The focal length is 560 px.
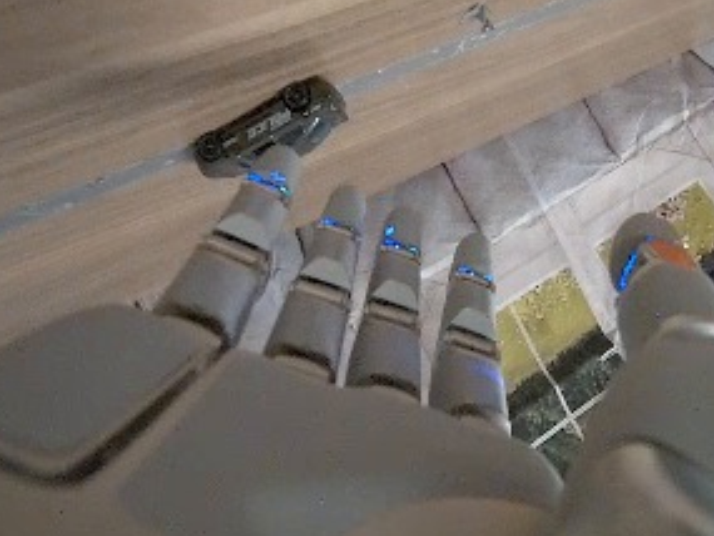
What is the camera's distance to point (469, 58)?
12.73 inches

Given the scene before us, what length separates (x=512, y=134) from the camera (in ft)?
1.929

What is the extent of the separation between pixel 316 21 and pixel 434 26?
0.071 m

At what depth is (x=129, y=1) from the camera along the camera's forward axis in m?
0.169

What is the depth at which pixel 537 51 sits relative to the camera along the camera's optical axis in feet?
1.199

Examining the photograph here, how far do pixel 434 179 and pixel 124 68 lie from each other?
1.341 feet

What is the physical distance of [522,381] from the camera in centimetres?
54.5

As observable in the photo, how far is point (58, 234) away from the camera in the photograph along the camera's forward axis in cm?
30.3

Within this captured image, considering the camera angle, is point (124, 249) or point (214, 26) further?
point (124, 249)

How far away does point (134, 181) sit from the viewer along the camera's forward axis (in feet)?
0.929

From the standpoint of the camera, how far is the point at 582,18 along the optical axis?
342 mm

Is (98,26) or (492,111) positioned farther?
(492,111)

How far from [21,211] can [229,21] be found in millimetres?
130

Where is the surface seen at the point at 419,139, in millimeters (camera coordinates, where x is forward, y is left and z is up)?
(440, -53, 95)

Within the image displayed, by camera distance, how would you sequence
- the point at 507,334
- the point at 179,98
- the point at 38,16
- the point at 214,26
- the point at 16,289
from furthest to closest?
the point at 507,334 > the point at 16,289 > the point at 179,98 > the point at 214,26 > the point at 38,16

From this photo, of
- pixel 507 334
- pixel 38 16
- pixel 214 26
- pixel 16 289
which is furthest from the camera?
pixel 507 334

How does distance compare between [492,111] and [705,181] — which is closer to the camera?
[492,111]

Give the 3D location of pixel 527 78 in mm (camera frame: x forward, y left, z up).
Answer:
(418, -135, 137)

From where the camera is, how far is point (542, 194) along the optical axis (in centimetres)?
57.5

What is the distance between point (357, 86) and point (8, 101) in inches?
5.94

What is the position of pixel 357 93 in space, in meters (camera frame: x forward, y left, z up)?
(0.301, -0.003, 0.086)

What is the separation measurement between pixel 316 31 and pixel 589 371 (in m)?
0.454

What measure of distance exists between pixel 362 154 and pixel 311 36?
18.6 centimetres
